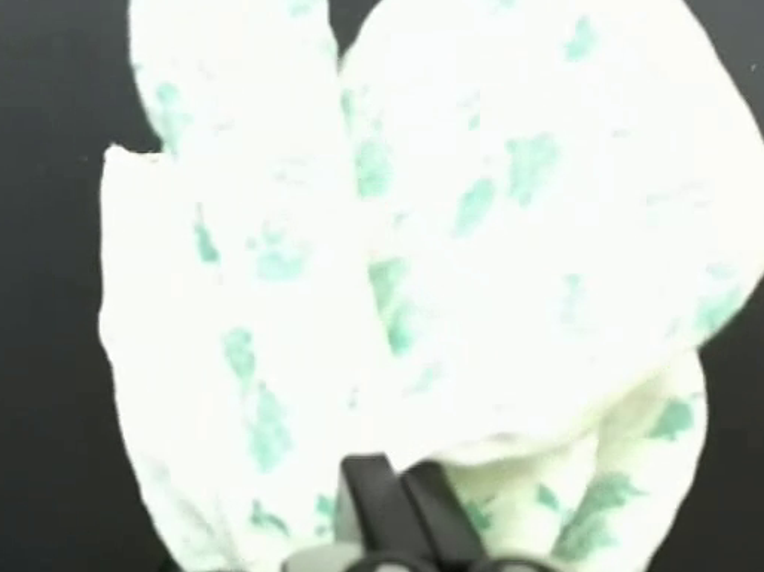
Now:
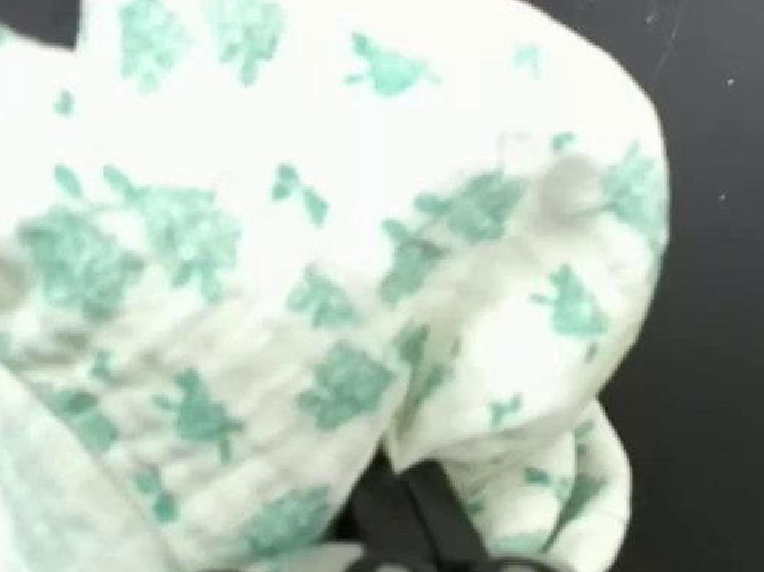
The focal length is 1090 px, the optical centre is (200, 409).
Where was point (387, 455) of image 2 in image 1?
moved
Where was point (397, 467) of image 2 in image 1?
moved
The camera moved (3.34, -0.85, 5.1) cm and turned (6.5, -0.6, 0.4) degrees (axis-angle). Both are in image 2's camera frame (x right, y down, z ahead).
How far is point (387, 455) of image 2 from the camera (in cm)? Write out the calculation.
In image 1: it moved, so can't triangulate
Depth by eye ≈ 16.3 cm
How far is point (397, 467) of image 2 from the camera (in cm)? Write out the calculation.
In image 1: it moved, so can't triangulate
Depth by eye ≈ 16.1 cm
